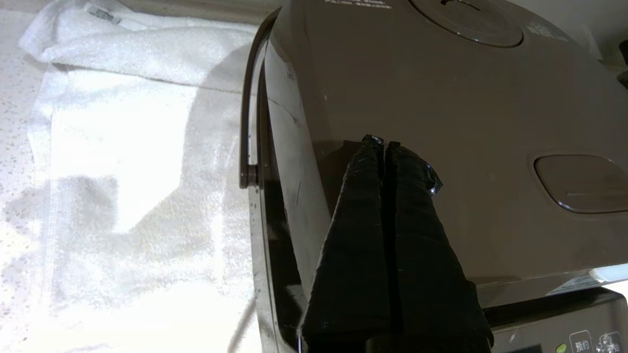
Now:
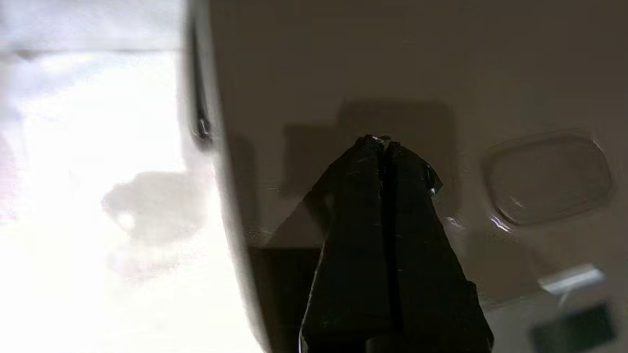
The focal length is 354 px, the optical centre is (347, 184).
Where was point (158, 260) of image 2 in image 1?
[162, 275]
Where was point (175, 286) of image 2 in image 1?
[174, 301]
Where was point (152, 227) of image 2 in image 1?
[160, 243]
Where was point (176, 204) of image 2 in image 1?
[186, 225]
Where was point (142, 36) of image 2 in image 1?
[179, 71]
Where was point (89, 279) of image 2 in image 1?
[93, 285]
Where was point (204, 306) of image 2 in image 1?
[199, 323]
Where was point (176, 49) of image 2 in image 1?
[207, 87]
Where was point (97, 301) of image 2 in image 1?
[97, 307]
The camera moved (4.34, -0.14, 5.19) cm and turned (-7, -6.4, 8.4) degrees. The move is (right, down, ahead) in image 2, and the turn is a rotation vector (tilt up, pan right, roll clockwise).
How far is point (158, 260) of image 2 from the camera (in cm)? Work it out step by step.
Same point in image 1: (162, 275)
Lens distortion: small
Corrected for the turn = (162, 275) rotated by (7, 6.4, -8.4) degrees = (225, 248)
Shift in x = 225 - 158 = 67 px
Pixels from centre = 225 - 347 = -122 px
Depth = (focal length * move right - pixels from centre * move ahead) / shift = (354 * 4.34 - (-122) * 5.19) / 67 = (1536.36 - (-633.18)) / 67 = 2169.54 / 67 = 32.4 cm
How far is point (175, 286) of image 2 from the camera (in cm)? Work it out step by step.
Same point in image 1: (174, 301)
Lens distortion: small
Corrected for the turn = (174, 301) rotated by (7, 6.4, -8.4) degrees = (240, 270)
Shift in x = 240 - 175 = 65 px
Pixels from centre = 240 - 347 = -107 px
Depth = (focal length * move right - pixels from centre * move ahead) / shift = (354 * 4.34 - (-107) * 5.19) / 65 = (1536.36 - (-555.33)) / 65 = 2091.69 / 65 = 32.2 cm
